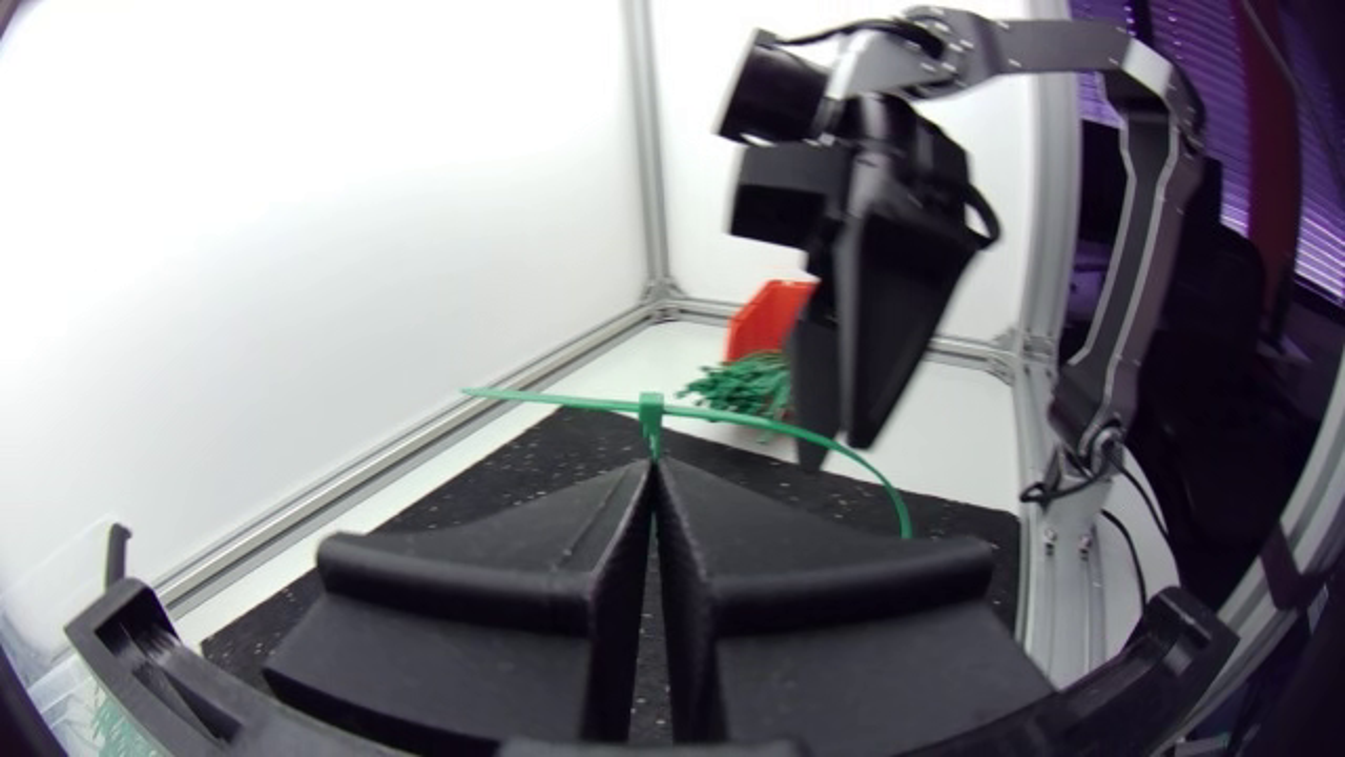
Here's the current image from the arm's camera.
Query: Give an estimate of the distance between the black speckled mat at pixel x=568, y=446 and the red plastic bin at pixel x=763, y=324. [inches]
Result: 13.1 in
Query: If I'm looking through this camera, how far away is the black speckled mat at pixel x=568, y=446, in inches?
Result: 22.2 in
